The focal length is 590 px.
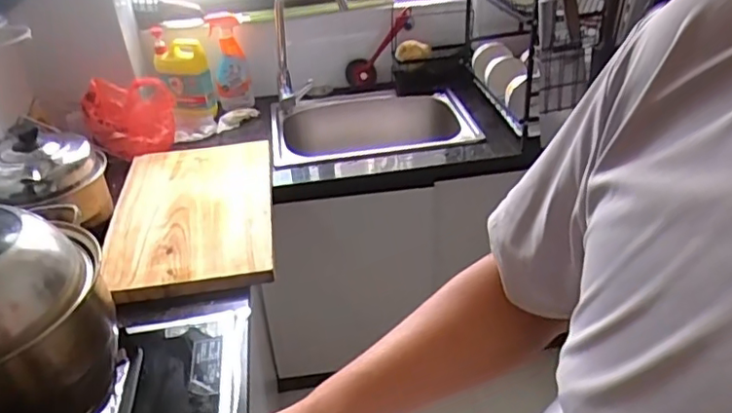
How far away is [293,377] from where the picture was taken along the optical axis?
5.907ft

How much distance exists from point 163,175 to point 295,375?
2.479 ft

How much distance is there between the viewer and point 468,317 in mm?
492

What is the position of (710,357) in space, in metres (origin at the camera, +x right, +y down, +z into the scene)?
(0.132, 0.058, 0.225)

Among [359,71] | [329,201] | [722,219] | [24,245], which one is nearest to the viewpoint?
[722,219]

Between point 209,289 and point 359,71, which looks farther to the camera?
point 359,71

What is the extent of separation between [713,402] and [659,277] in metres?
0.054

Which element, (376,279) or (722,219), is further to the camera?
(376,279)

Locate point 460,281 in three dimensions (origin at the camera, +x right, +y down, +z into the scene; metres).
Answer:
(0.082, 0.066, 0.511)

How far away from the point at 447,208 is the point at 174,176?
0.679 meters

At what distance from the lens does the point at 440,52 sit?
1.799 meters

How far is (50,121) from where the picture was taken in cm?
138.2

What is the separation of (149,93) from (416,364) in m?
1.216

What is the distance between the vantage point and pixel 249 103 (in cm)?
172.8

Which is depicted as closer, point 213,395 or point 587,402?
point 587,402

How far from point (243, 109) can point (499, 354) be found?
1.354 meters

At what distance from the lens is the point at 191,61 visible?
1.499m

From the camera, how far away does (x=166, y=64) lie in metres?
1.489

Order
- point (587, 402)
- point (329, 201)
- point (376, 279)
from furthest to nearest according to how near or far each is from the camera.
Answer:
point (376, 279)
point (329, 201)
point (587, 402)

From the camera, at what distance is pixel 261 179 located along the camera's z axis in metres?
1.334

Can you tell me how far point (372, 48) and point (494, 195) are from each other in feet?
2.698

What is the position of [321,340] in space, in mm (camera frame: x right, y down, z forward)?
(-125, 378, 1664)

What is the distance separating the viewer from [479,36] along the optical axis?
177.0cm
